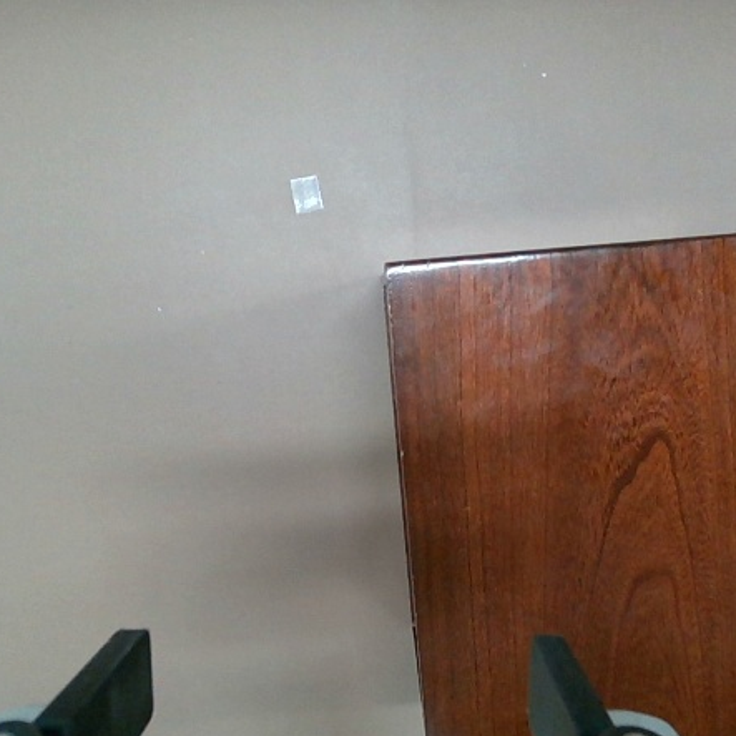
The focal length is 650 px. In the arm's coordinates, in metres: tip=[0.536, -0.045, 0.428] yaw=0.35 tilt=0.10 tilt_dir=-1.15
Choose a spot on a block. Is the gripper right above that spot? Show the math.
Block: pixel (607, 402)
Going straight down, the gripper lands at: (367, 386)
Offset right in the picture ≈ 0.147 m
Offset up in the picture ≈ 0.019 m, ignoring height (the point only appears below the landing spot because of the viewpoint)
Picture right, in the arm's axes = (cos(yaw), sin(yaw)) = (cos(0.35), sin(0.35)) = (0.939, 0.343)
Picture up, in the arm's axes = (-sin(yaw), cos(yaw)) = (-0.343, 0.939)
Move = offset right × picture right + offset up × picture up = 0.147 × (0.939, 0.343) + 0.019 × (-0.343, 0.939) = (0.132, 0.068) m
Goal = tip + move = (0.536, -0.045) + (0.132, 0.068) = (0.668, 0.023) m
Distance to move = √(0.132² + 0.068²) = 0.148 m
Lined up (within 0.02 m)? 0.148 ≥ 0.02, so no
